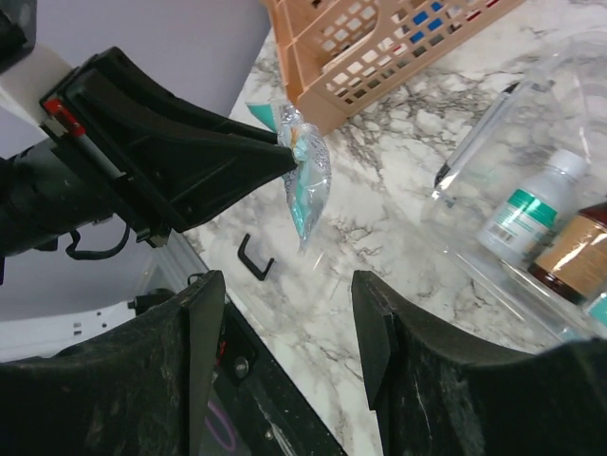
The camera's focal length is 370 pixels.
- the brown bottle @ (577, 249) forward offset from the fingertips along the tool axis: 0.081 m.
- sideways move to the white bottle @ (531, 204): 0.192 m to the right.
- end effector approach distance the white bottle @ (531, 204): 0.123 m.
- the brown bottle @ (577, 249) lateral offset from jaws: 0.213 m to the right.
